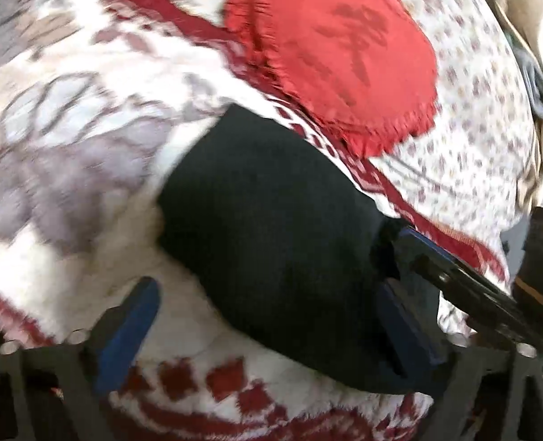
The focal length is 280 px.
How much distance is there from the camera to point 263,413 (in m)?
0.167

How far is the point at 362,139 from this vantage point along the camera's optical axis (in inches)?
17.37

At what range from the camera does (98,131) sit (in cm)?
14.5

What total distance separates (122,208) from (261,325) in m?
0.111

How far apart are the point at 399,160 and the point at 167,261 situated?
0.564 meters

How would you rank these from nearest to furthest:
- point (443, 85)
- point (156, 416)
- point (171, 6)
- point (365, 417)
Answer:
point (156, 416) → point (365, 417) → point (171, 6) → point (443, 85)

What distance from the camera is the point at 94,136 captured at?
5.57 inches

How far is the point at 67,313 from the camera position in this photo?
0.360 feet

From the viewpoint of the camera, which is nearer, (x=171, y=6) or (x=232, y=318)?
(x=232, y=318)

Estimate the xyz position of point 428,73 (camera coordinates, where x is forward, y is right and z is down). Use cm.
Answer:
(39.1, 28.8, -26.4)

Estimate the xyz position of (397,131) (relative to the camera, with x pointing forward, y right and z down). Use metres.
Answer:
(0.443, 0.229, -0.158)

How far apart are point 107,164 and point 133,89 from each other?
7.5cm

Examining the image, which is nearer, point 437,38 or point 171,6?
point 171,6

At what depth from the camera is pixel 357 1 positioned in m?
0.308

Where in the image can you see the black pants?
(271,230)

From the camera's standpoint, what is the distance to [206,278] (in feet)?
0.525

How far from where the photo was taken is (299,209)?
19.5 cm

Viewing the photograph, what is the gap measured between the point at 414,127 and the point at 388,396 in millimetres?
451

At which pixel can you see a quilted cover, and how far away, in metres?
[61,105], 0.133 metres
